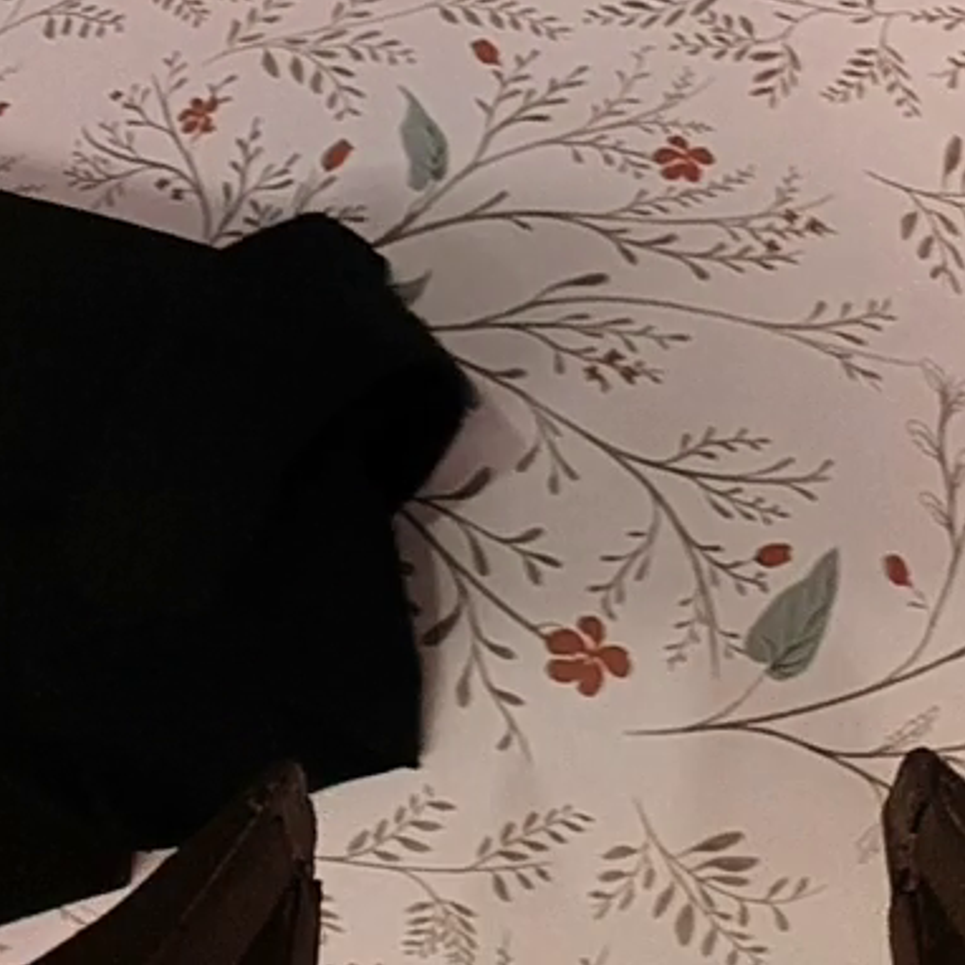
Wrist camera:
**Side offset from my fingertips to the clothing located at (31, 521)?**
left by 14.7 centimeters

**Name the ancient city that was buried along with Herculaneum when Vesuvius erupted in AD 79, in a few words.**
Pompeii

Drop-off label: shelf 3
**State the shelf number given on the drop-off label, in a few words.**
Shelf 3

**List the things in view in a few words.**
Black cloth, floral-print fabric, two gripper fingers

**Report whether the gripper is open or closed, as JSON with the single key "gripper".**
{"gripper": "open"}

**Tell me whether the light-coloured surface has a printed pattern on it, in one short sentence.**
Yes, the surface has a printed pattern.

